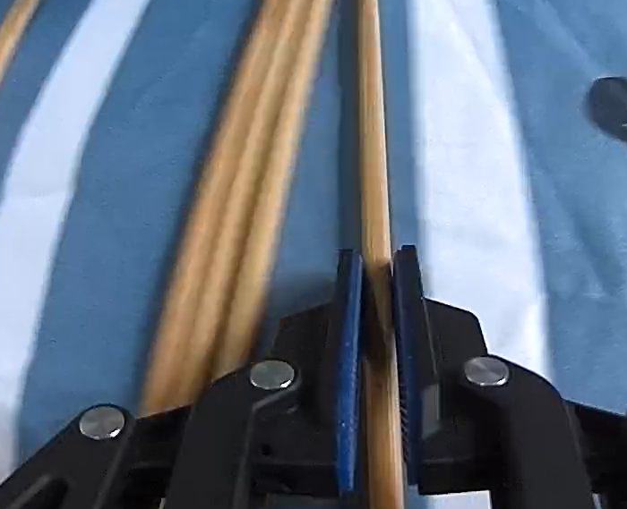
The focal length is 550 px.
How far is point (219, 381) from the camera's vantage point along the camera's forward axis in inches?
3.33

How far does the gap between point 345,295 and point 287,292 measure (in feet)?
0.105

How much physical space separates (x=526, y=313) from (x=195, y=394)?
8.0 cm

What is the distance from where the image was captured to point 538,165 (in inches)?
5.58

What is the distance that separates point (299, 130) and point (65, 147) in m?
0.079

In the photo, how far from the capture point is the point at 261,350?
0.433ft

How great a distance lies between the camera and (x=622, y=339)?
0.118 metres

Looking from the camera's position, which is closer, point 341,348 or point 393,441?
point 341,348

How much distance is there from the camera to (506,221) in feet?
0.448

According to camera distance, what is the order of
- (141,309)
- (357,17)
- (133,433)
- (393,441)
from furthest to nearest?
1. (357,17)
2. (141,309)
3. (393,441)
4. (133,433)

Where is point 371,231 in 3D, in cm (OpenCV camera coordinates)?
(1.4, -0.6, 13.7)

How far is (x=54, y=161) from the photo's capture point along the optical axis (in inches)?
6.53

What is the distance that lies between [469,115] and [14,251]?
0.144 m

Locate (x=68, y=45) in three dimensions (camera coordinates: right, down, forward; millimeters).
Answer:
(-99, -76, 191)

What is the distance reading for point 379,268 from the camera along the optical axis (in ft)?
0.434

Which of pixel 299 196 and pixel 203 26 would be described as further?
pixel 203 26

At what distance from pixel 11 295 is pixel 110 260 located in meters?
0.035

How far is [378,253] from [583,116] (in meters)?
0.076

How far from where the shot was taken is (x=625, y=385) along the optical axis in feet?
0.373

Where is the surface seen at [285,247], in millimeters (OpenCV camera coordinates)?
(-7, -2, 142)

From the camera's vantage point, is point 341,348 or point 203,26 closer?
point 341,348

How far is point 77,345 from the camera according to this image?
138 mm

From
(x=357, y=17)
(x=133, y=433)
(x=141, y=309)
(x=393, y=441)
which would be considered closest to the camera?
(x=133, y=433)
